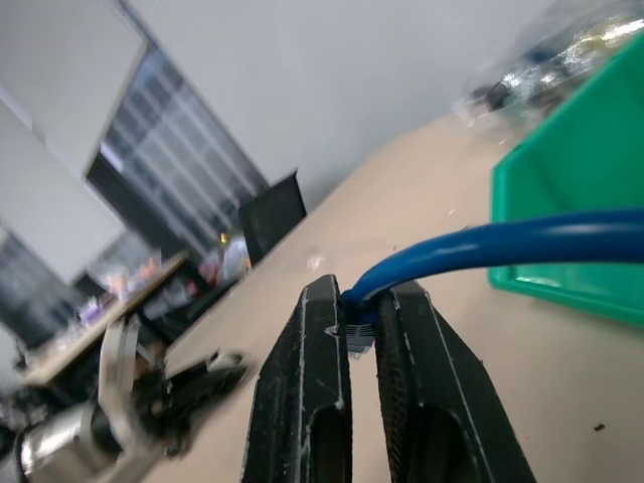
**Question:** closest to cam between pixel (x=551, y=202) and pixel (x=139, y=362)?
**Answer:** pixel (x=551, y=202)

**Question:** Compute the depth of pixel (x=575, y=293) in camera coordinates. Round it.
**Answer:** 17 cm

**Question:** I'd like the distance from the camera to pixel (x=91, y=419). Round it.
**Answer:** 33 cm

**Question:** Depth-wise, how much farther is pixel (x=617, y=20) than pixel (x=294, y=366)? Round it.
**Answer:** 24 cm

**Question:** For this image, determine the depth of pixel (x=108, y=450). Round it.
**Answer:** 33 cm

